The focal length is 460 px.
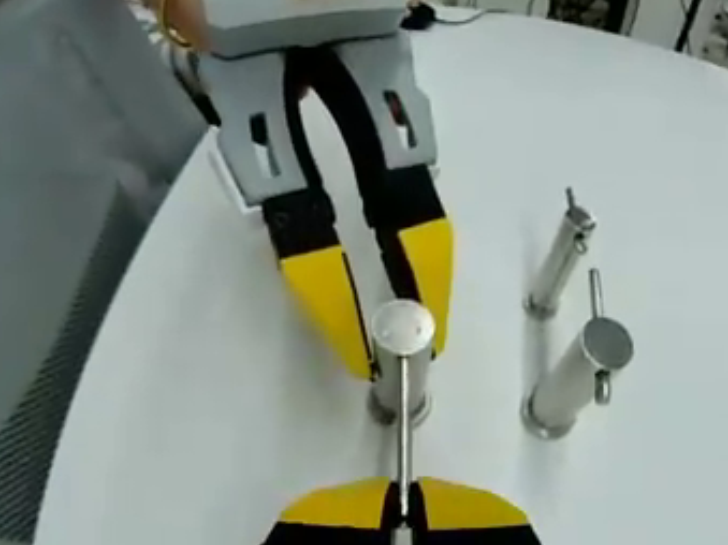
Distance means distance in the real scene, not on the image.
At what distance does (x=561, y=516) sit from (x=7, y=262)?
302mm

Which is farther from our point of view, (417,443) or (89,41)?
(89,41)

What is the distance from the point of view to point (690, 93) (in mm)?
370

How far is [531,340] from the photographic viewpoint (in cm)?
20.4

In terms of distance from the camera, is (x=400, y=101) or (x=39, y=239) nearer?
(x=400, y=101)

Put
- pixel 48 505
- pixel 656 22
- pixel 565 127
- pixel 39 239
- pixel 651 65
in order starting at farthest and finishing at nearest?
pixel 656 22 → pixel 651 65 → pixel 565 127 → pixel 39 239 → pixel 48 505

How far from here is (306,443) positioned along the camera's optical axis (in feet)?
0.59

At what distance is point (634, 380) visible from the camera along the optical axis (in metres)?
0.19

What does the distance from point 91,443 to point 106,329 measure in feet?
0.21

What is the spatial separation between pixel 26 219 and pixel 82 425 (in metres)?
0.12

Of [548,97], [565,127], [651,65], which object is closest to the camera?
[565,127]

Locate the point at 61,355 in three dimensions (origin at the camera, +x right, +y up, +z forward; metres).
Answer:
(-0.177, -0.047, 0.220)

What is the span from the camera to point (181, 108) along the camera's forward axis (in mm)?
311

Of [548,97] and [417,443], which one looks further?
[548,97]

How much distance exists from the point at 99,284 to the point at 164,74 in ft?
0.53

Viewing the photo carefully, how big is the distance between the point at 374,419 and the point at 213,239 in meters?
0.14

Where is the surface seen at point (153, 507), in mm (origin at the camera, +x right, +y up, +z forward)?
(-91, -98, 159)

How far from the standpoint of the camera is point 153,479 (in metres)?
0.17

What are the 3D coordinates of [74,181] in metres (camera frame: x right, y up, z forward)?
(-0.186, 0.059, 0.245)

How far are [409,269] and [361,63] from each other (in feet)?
0.27

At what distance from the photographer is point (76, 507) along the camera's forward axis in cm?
15.6

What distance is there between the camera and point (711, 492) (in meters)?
0.15

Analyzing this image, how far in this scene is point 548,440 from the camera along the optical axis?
174mm
